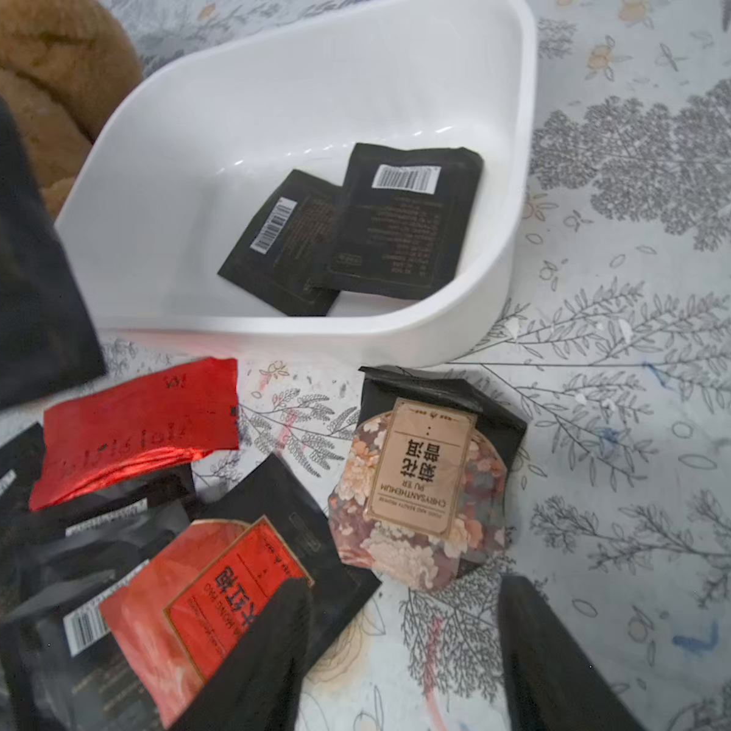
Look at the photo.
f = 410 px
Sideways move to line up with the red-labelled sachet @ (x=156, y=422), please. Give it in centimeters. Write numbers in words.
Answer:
Left: twelve centimetres.
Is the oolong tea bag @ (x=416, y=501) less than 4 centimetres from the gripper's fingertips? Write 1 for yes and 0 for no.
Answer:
0
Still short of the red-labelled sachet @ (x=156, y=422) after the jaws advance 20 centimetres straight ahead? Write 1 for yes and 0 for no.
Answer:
0
